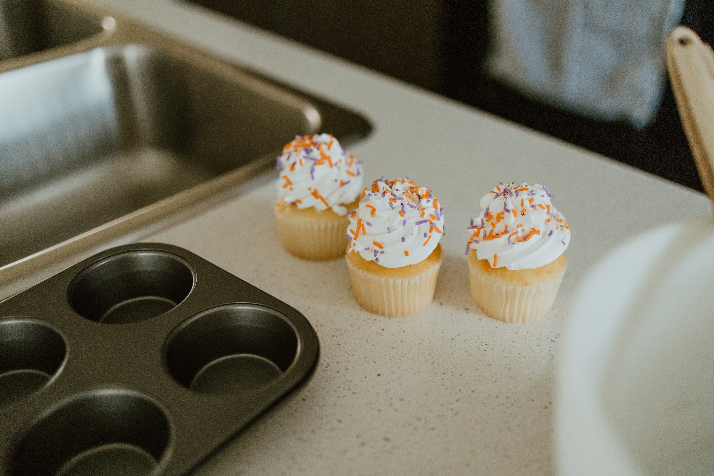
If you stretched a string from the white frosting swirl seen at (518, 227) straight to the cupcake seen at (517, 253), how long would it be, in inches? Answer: 0.7
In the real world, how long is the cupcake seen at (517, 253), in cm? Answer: 8.9
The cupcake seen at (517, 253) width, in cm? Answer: 6.3
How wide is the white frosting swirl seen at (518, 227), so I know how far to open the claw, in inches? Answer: 2.5
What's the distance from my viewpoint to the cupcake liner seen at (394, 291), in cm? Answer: 58.4
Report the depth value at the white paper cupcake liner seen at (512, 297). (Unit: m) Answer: 0.579
